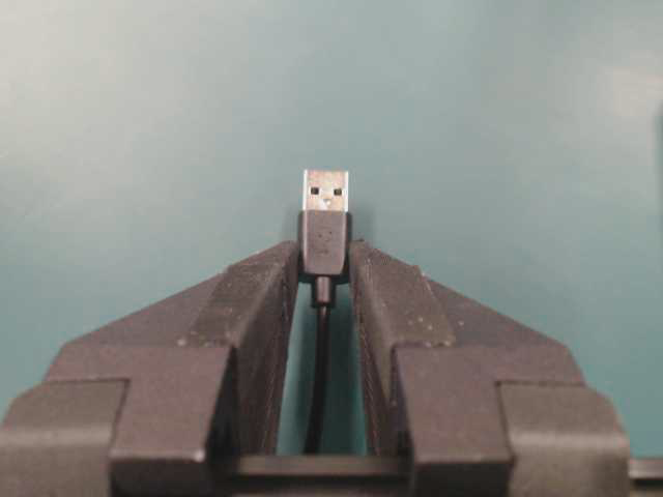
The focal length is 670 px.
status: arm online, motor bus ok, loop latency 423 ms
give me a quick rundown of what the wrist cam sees A dark two-jaw gripper is reaching in from the bottom, with its tips on either side of a black USB plug. The plug's metal end points away from the gripper and its cable runs back between the jaws. The surface behind it is plain teal and looks mostly empty.
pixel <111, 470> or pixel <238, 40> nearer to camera pixel <111, 470>
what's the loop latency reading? 423 ms
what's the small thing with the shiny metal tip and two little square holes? a USB plug
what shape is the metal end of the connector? rectangular
